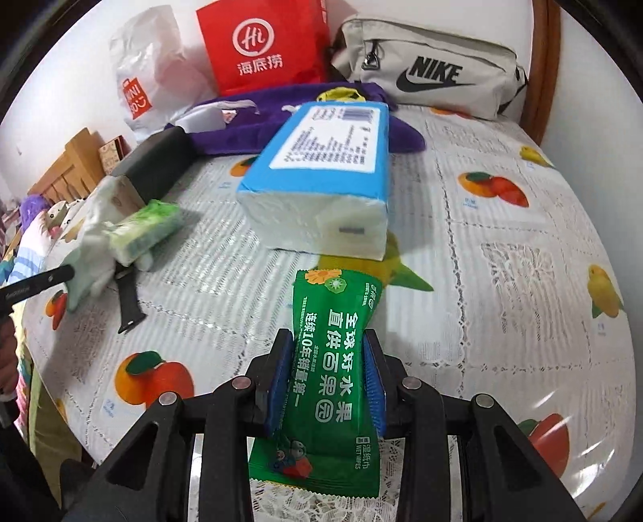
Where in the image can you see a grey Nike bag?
[426, 67]

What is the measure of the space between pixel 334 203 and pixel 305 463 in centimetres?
12.6

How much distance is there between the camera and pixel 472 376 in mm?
112

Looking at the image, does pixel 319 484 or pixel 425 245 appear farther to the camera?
pixel 425 245

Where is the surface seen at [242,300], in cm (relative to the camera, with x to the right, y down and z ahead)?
(-5.5, 1.8, 15.5)

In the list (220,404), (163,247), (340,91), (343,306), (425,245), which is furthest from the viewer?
(340,91)

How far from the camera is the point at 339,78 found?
1.258 ft

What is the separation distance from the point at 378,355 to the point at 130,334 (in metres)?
0.184

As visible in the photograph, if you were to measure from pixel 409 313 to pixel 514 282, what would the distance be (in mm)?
88

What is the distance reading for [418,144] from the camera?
24.1cm

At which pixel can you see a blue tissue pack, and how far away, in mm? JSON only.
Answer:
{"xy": [326, 176], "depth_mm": 130}

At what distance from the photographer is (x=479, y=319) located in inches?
5.11

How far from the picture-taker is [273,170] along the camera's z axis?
139 millimetres

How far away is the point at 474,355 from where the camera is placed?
0.388 ft

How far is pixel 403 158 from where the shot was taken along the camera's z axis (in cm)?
23.8

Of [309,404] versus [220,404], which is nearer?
[220,404]

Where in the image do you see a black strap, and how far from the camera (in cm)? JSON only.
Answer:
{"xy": [129, 301], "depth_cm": 16.3}

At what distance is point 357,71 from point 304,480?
0.515m

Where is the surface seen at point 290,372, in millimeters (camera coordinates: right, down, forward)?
(-16, 45, 103)

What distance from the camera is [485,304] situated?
0.135 m

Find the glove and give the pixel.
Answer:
(90,257)
